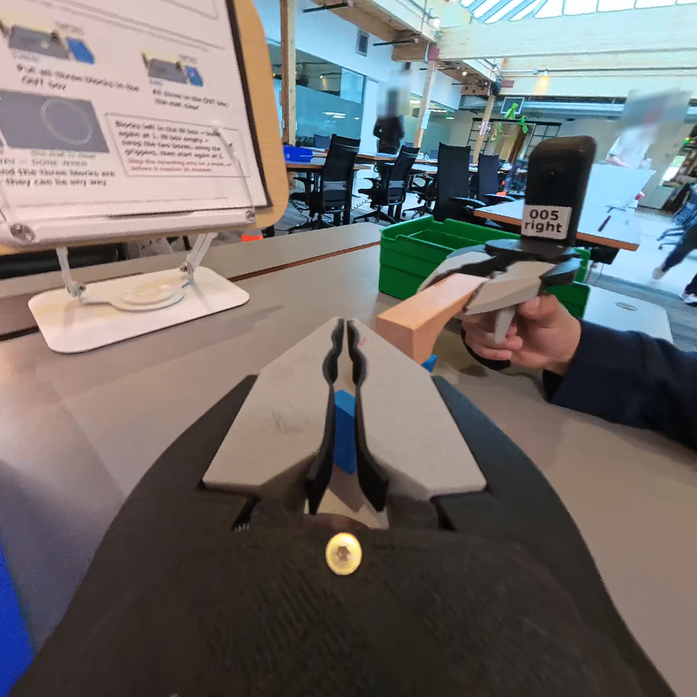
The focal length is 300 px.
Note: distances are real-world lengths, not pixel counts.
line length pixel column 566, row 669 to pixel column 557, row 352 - 30.9 cm
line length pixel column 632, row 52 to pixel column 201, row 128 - 786.4 cm
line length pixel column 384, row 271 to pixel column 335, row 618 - 47.5 cm
